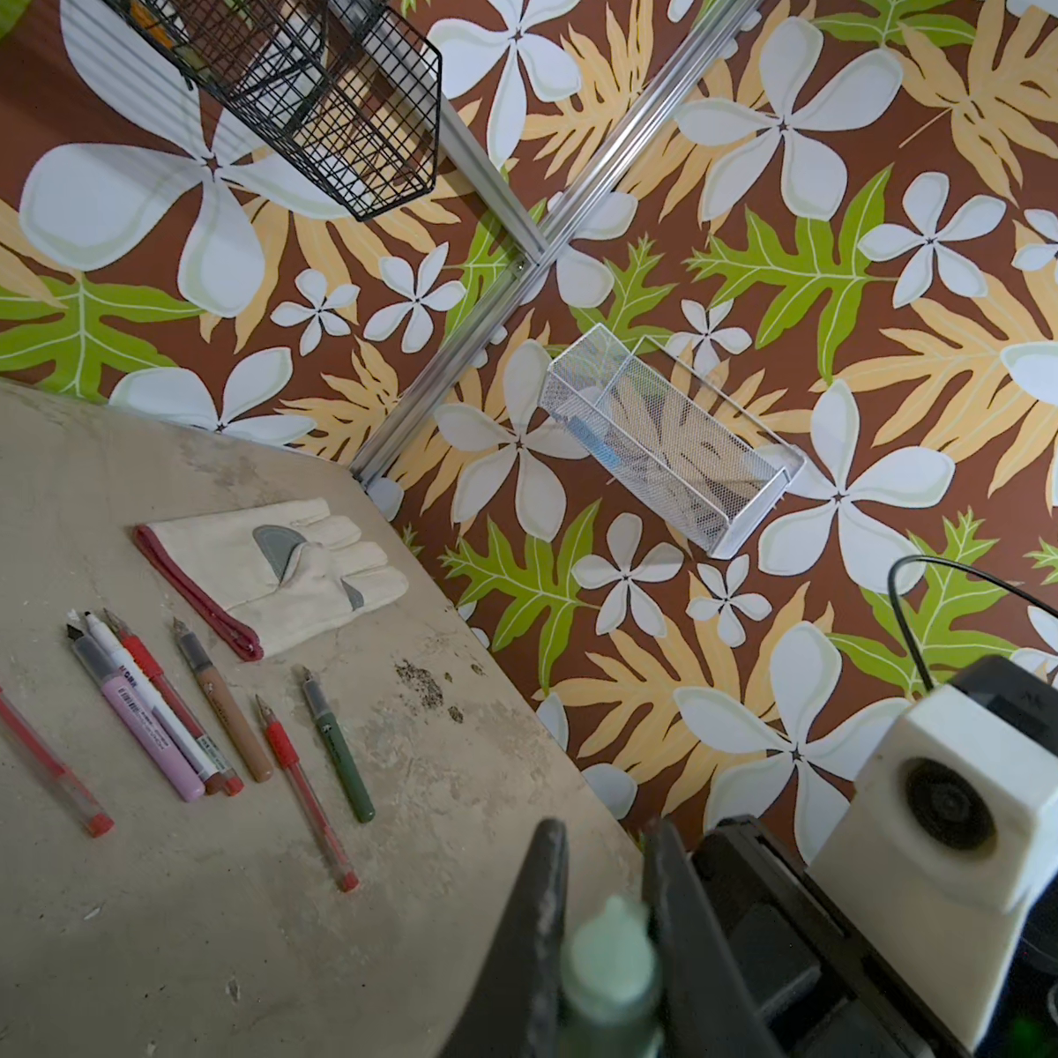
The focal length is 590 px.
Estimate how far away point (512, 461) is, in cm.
82.1
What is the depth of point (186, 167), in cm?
47.7
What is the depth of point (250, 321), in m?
0.606
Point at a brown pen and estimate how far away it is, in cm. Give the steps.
Location: (214, 689)
Opposite edges: (175, 619), (268, 778)
Apparent size = √((268 − 175)² + (778 − 619)²) = 184 px
Actual size ≈ 12.2 cm
Distance from the camera = focal length × actual size / apparent size = 590 × 12.2 / 184 = 39.1 cm
